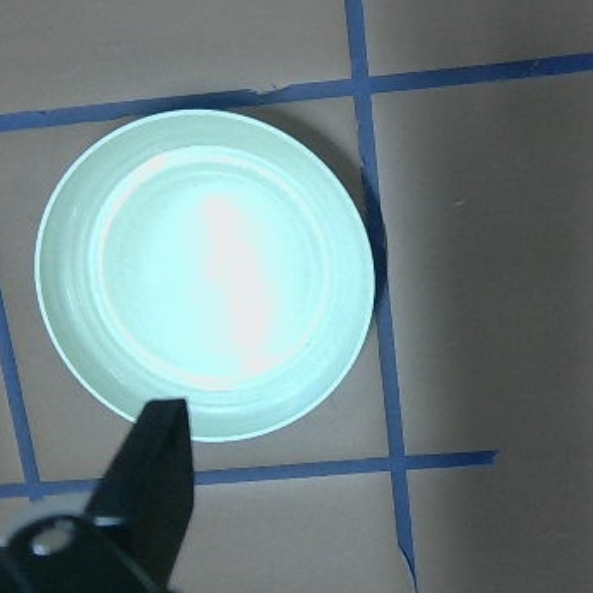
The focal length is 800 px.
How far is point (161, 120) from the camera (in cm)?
44.1
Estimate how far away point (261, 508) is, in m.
0.514
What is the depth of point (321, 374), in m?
0.474
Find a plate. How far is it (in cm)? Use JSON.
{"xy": [204, 263], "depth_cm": 47.4}
